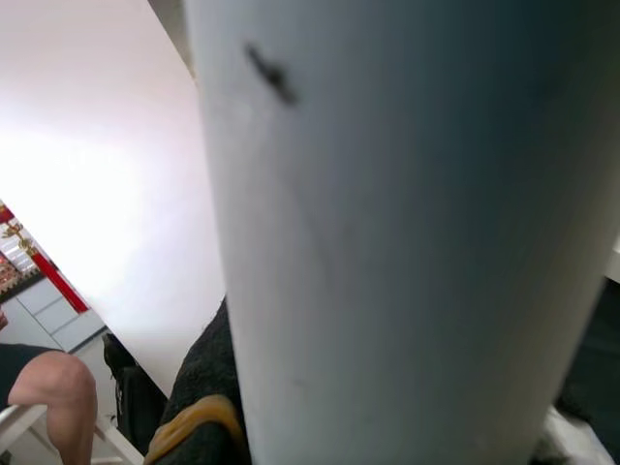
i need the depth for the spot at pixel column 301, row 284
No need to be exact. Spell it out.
Fifty-three millimetres

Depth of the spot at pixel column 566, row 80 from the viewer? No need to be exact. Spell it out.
Forty-one millimetres

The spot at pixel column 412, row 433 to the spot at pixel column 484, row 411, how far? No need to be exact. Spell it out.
Eleven millimetres

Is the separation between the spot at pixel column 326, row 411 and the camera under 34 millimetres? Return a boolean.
False

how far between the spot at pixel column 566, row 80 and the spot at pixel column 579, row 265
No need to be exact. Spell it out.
Twenty-seven millimetres

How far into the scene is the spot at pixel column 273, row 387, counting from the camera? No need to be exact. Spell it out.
Sixty-two millimetres

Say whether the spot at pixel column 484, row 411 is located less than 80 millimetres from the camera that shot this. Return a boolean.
True

